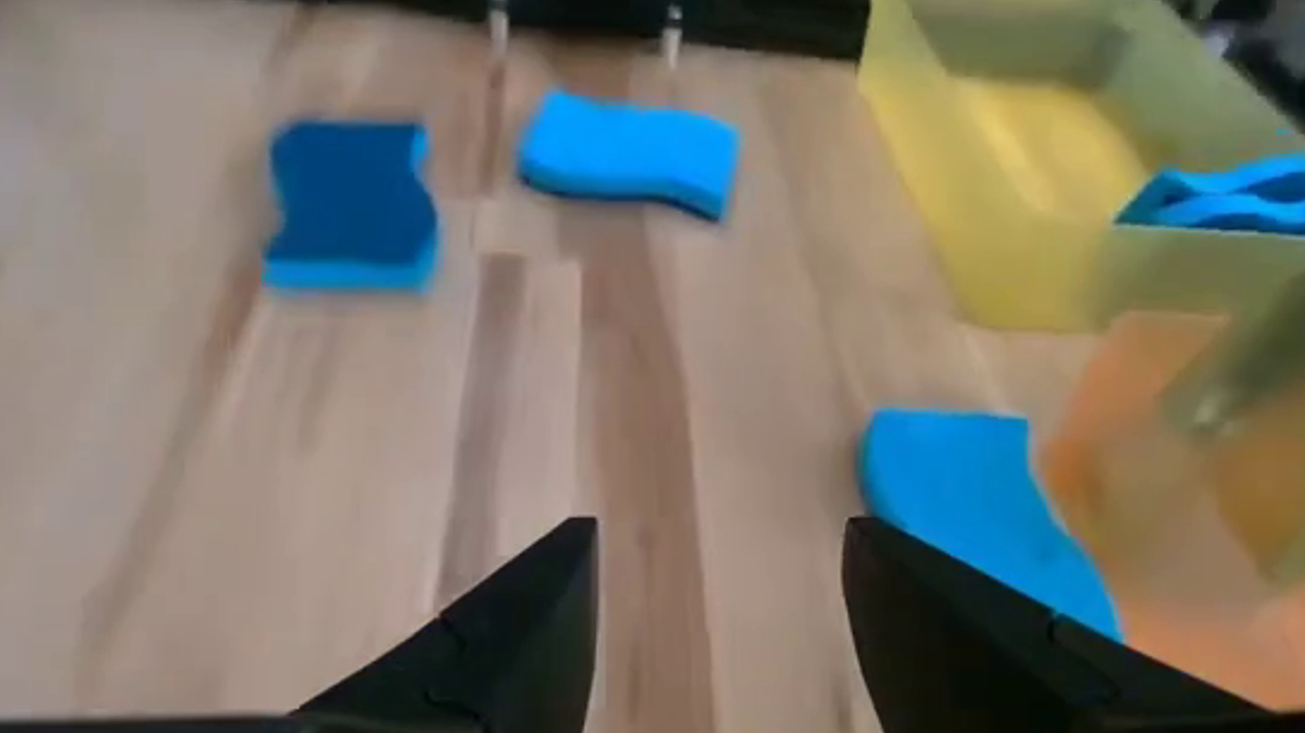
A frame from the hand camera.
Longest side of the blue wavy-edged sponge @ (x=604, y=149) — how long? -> 108 mm
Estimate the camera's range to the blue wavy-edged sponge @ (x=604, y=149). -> 392 mm
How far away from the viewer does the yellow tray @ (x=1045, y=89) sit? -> 530 mm
